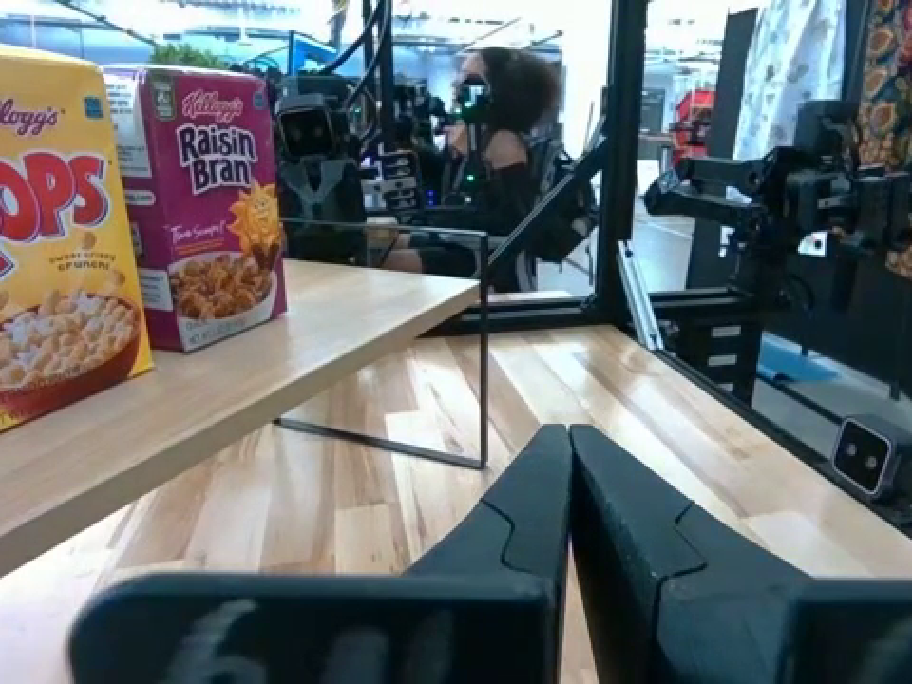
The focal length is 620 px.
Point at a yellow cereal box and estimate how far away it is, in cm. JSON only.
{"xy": [25, 322], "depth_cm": 21.3}
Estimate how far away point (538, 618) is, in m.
0.035
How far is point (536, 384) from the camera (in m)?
0.640
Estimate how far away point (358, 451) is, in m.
0.507
